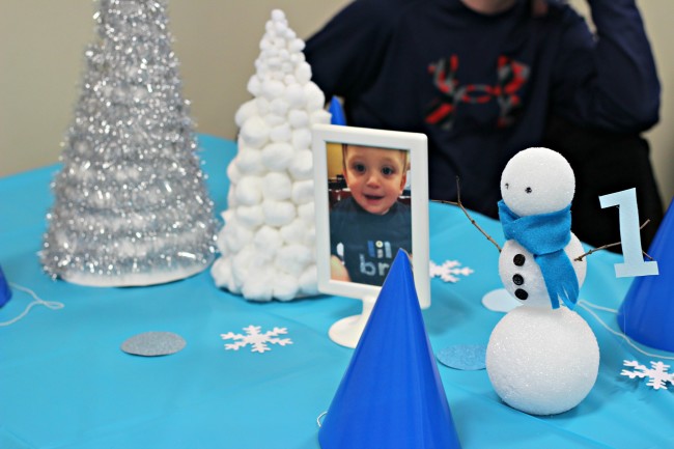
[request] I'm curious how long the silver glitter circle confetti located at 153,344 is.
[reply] 6 cm.
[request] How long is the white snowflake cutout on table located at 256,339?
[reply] 7 cm.
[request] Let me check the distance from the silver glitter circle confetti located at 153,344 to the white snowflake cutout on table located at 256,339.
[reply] 10 cm.
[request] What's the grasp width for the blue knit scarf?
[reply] 4 cm.
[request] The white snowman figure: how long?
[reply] 24 cm.
